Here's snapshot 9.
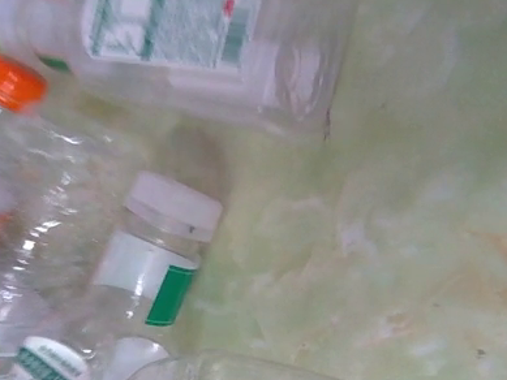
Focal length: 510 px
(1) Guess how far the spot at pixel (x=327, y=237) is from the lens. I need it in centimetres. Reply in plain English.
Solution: The spot at pixel (x=327, y=237) is at a depth of 21.5 cm.
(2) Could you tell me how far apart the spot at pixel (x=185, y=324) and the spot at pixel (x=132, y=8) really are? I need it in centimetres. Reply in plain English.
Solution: The Euclidean distance from the spot at pixel (x=185, y=324) to the spot at pixel (x=132, y=8) measures 14.1 cm.
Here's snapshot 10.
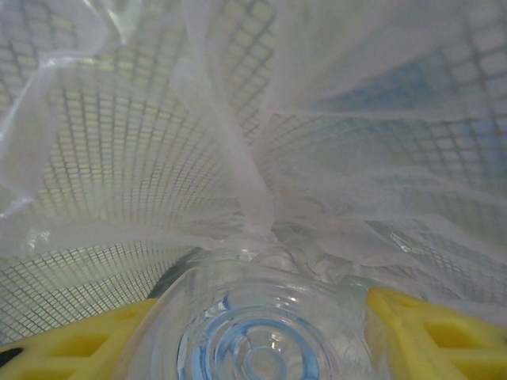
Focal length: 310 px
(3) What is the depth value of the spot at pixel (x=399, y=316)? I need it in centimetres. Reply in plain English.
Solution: The camera is separated from the spot at pixel (x=399, y=316) by 7.3 cm.
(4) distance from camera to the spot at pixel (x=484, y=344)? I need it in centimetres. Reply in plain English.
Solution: The distance between the lens and the spot at pixel (x=484, y=344) is 6.2 cm.
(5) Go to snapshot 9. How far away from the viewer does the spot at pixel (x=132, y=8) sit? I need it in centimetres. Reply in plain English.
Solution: Along the camera's viewing axis, the spot at pixel (x=132, y=8) is 19.5 cm out.
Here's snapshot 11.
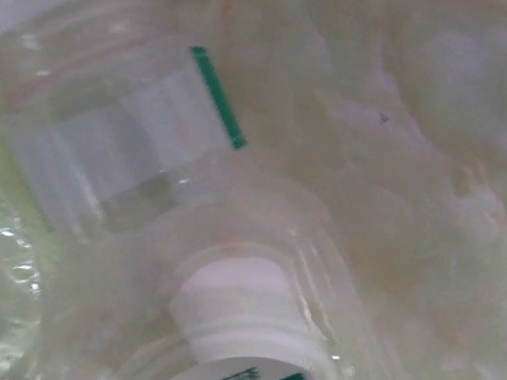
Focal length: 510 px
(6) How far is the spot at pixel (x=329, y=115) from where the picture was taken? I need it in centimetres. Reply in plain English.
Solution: From where the picture was taken, the spot at pixel (x=329, y=115) is about 12.5 cm away.
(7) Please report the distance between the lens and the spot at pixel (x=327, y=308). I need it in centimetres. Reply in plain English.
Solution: Along the camera's viewing axis, the spot at pixel (x=327, y=308) is 13.4 cm out.
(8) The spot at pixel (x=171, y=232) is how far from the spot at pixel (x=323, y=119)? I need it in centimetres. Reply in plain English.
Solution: The distance separating the spot at pixel (x=323, y=119) and the spot at pixel (x=171, y=232) is roughly 4.7 cm.
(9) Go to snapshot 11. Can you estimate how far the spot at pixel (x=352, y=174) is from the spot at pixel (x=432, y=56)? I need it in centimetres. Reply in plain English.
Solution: From the spot at pixel (x=432, y=56) to the spot at pixel (x=352, y=174) it is 3.4 cm.
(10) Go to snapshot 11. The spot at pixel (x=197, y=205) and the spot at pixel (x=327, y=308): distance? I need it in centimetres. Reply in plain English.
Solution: The distance of the spot at pixel (x=197, y=205) from the spot at pixel (x=327, y=308) is about 4.4 cm.
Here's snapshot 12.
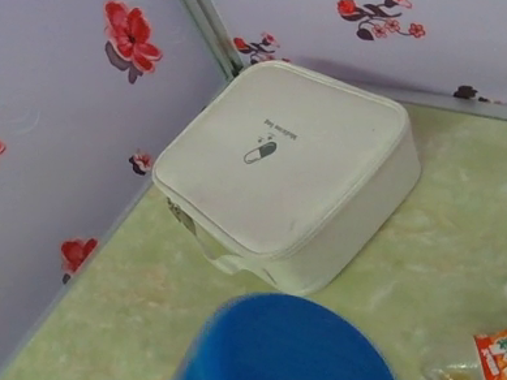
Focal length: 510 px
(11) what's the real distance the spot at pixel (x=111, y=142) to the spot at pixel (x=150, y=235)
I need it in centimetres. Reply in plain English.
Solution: In the real scene, the spot at pixel (x=111, y=142) and the spot at pixel (x=150, y=235) are separated by 17.0 cm, point to point.
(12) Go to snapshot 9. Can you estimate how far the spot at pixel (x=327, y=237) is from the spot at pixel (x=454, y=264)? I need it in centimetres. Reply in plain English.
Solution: The distance separating the spot at pixel (x=454, y=264) and the spot at pixel (x=327, y=237) is roughly 5.1 cm.
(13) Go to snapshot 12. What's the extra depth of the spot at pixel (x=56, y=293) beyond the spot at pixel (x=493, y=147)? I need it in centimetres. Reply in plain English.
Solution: With the spot at pixel (x=493, y=147) set to zero depth, the spot at pixel (x=56, y=293) sits at 20.9 cm.
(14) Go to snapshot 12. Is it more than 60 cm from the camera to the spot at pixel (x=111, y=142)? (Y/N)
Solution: Y.
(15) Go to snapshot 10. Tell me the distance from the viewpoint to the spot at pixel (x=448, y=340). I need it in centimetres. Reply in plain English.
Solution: From where the picture was taken, the spot at pixel (x=448, y=340) is about 6.6 cm away.
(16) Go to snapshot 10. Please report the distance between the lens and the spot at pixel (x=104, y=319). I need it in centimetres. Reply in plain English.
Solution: The spot at pixel (x=104, y=319) has a depth from the camera of 7.5 cm.
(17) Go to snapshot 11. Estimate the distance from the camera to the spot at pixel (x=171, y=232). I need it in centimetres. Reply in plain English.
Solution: Measured from the camera, the spot at pixel (x=171, y=232) is 12.8 cm away.
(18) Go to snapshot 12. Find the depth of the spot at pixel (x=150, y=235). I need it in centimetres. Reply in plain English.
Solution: The z-distance from the camera to the spot at pixel (x=150, y=235) is 69.8 cm.
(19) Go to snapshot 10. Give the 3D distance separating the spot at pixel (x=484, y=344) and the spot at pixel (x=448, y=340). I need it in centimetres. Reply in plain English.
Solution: The spot at pixel (x=448, y=340) lies at a distance from the spot at pixel (x=484, y=344) of about 0.6 cm.
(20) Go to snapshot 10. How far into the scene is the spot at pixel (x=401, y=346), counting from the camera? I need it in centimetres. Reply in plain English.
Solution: Along the camera's viewing axis, the spot at pixel (x=401, y=346) is 6.2 cm out.
